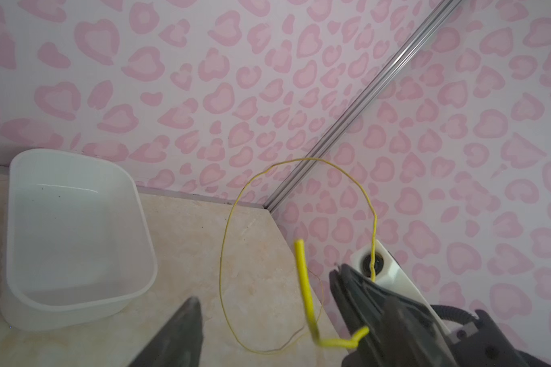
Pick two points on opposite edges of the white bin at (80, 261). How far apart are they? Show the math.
True span: about 24.4 cm
Edges: (75, 323), (87, 156)
Apparent span = sqrt((87 - 75)^2 + (323 - 156)^2) = 167 px
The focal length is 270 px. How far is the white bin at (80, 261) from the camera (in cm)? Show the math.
Distance = focal length * true span / apparent span = 270 * 24.4 / 167 = 39.4 cm
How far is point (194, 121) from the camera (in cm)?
58.4
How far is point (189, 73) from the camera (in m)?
0.512
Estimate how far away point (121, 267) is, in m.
0.432
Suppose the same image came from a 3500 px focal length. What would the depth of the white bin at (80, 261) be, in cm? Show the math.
Distance = focal length * true span / apparent span = 3500 * 24.4 / 167 = 511.4 cm
